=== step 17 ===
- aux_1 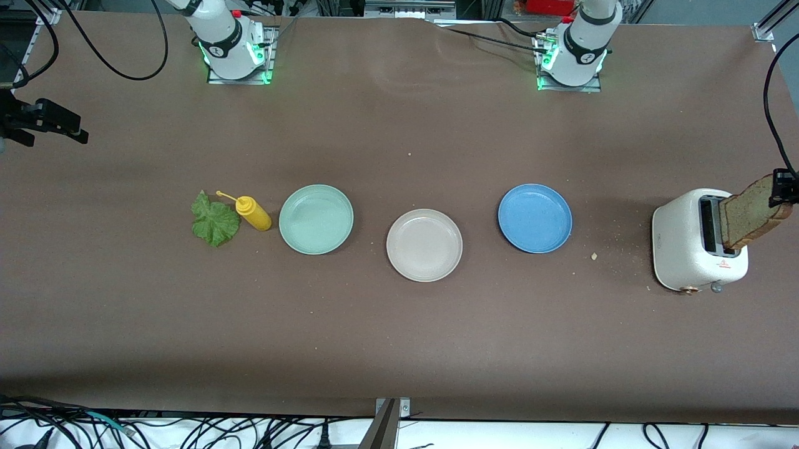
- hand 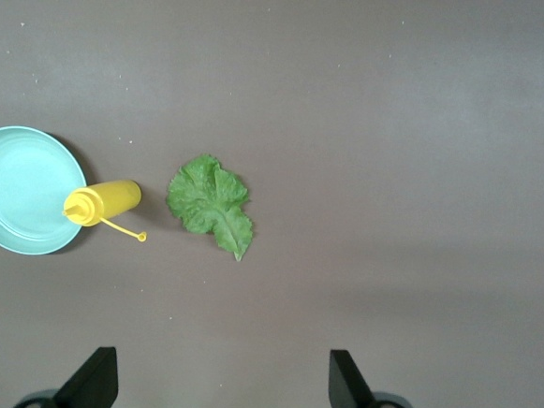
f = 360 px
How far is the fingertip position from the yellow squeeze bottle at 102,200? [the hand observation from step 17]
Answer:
34.2 centimetres.
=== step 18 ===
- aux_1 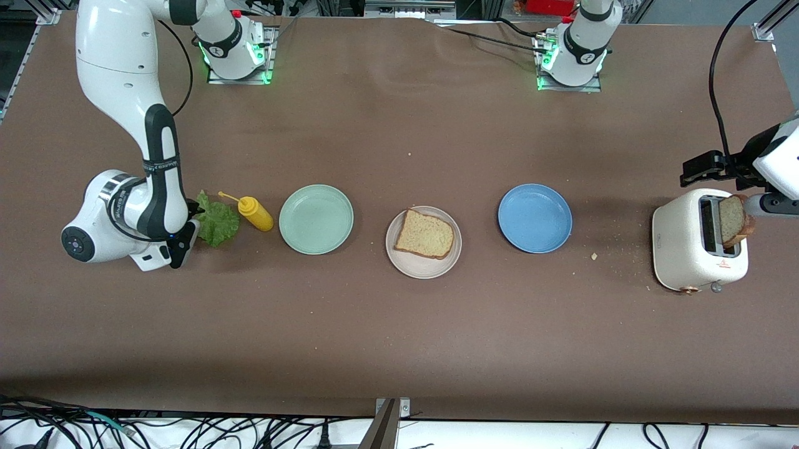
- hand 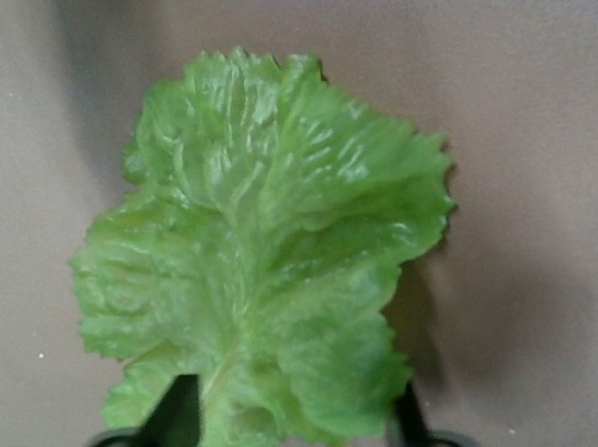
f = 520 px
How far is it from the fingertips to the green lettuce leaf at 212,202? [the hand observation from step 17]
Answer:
40.5 centimetres.
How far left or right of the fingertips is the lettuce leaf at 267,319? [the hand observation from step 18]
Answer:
0.7 centimetres to the left.
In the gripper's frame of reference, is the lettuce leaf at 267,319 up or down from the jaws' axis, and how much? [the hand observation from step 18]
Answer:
3.2 centimetres up.
